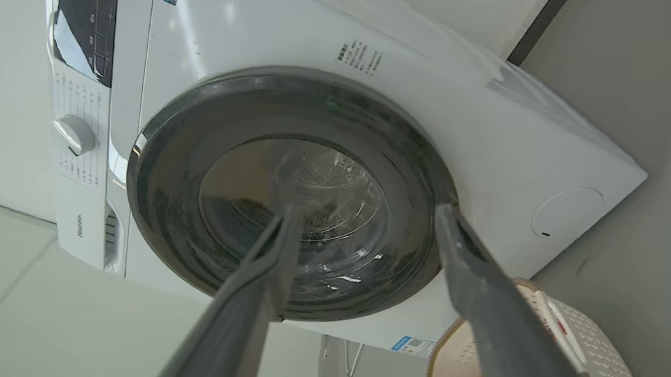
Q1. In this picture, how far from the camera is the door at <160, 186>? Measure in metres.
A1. Measured from the camera, the door at <160, 186> is 0.492 m away.

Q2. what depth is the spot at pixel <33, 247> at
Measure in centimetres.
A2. The spot at pixel <33, 247> is at a depth of 127.6 cm.

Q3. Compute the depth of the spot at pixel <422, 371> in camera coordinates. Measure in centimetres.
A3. In camera coordinates, the spot at pixel <422, 371> has a depth of 89.8 cm.

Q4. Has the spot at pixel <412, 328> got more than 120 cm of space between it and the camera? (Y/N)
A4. N

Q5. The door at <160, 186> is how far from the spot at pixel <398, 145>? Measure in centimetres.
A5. The real-world distance between the spot at pixel <398, 145> and the door at <160, 186> is approximately 33.1 cm.

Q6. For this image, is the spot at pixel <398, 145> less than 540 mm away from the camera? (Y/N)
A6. Y

